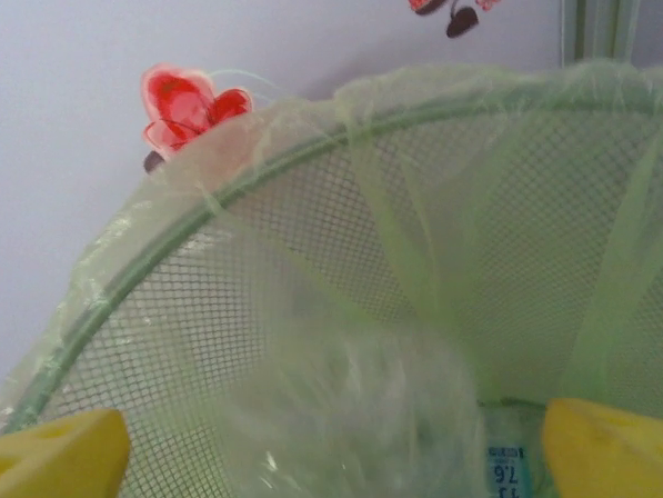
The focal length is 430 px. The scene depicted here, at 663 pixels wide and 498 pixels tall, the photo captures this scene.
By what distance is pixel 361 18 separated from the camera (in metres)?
0.270

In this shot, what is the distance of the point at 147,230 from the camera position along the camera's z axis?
0.482 feet

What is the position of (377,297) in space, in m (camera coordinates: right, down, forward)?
(0.021, 0.023, 0.204)

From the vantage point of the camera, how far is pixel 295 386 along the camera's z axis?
0.218 m

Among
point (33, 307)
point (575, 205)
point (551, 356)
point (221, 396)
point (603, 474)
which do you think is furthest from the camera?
point (33, 307)

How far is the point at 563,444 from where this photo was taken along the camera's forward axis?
8.5cm

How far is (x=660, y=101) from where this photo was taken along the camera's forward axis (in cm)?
10.2

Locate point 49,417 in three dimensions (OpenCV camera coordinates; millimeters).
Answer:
(-92, 55, 137)

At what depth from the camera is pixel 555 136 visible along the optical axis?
121mm

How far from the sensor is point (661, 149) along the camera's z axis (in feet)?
0.351

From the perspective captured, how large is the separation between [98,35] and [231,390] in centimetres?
19.5

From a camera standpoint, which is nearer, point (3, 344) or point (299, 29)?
point (299, 29)

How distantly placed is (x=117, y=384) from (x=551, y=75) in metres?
0.169

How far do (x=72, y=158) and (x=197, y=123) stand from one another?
0.078 metres

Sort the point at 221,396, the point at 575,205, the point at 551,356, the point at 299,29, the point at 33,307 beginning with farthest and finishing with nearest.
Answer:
the point at 33,307 → the point at 299,29 → the point at 551,356 → the point at 221,396 → the point at 575,205

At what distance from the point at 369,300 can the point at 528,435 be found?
0.196 m

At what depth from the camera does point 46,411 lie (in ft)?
0.449

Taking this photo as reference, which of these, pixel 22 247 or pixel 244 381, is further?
pixel 22 247

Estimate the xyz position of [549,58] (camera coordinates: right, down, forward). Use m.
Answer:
(0.172, -0.151, 0.344)

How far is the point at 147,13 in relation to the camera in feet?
0.745

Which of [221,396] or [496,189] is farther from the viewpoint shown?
[221,396]

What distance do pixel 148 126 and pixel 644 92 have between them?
0.824ft

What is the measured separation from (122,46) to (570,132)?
22.5 cm
